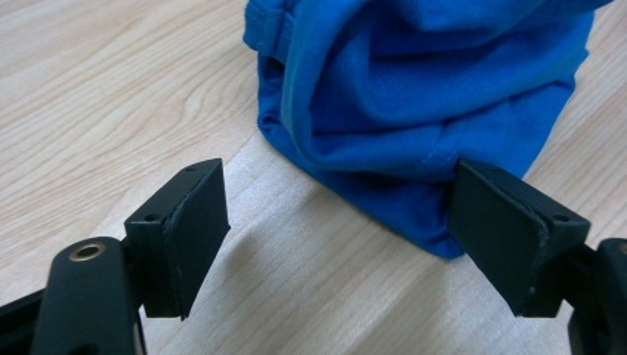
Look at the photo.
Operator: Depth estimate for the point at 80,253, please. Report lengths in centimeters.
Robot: 6.3 centimeters
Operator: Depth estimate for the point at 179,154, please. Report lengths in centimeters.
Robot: 12.9 centimeters
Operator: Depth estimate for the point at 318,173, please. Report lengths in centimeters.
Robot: 11.8 centimeters
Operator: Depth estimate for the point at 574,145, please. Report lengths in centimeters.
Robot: 12.5 centimeters
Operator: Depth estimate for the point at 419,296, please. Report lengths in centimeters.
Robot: 9.9 centimeters
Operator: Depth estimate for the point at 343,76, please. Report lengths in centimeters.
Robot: 6.9 centimeters
